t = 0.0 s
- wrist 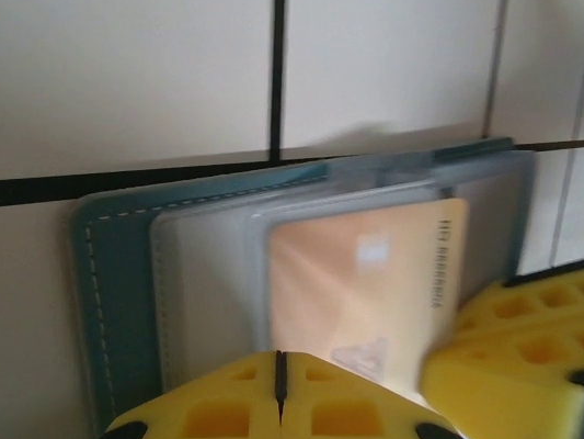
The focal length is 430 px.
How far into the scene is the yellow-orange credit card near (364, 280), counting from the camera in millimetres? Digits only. 103
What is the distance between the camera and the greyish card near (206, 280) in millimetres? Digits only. 86
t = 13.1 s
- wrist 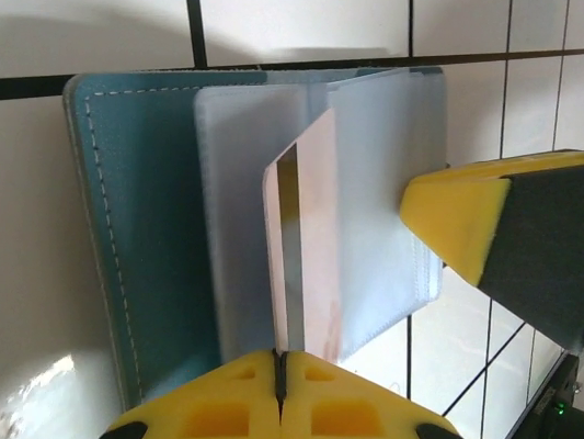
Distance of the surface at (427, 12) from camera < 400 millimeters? yes
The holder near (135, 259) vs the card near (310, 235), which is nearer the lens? holder
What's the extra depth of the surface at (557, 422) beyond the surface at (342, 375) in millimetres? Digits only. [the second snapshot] 328
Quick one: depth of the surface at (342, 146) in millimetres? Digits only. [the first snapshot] 111
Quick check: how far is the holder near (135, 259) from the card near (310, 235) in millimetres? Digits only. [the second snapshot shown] 49
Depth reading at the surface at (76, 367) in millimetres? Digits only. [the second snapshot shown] 98
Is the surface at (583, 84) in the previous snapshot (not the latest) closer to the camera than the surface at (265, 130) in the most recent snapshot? no
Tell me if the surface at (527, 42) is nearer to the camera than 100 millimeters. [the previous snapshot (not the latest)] no
